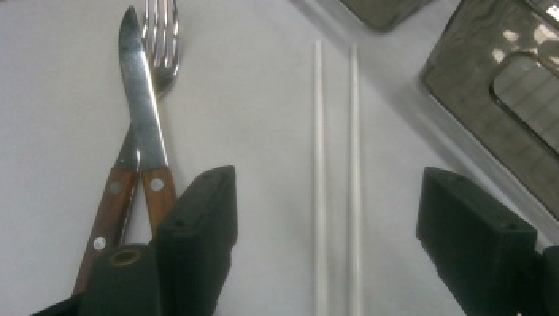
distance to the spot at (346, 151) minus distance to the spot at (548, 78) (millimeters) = 55
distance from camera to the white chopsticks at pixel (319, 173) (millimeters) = 178
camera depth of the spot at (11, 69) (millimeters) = 205
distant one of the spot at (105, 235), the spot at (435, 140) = spot at (435, 140)
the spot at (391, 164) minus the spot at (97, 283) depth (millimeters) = 121
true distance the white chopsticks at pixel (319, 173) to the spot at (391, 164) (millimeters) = 39
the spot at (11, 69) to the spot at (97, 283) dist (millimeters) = 203
